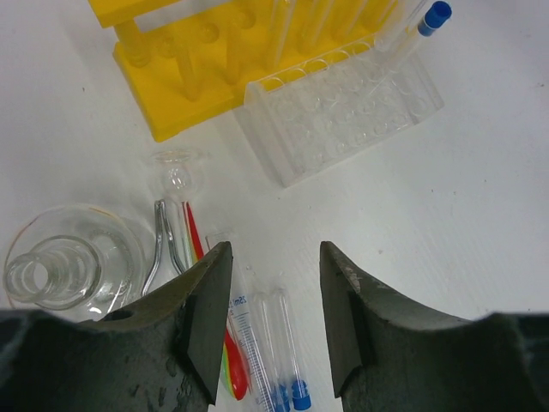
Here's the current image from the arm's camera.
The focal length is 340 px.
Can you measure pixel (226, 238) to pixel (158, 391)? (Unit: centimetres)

18.8

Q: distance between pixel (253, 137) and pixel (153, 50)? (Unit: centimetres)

9.7

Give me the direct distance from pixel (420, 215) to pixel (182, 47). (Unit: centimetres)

22.1

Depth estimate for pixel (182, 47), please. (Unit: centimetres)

22.1

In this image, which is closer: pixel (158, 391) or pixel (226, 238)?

pixel (158, 391)

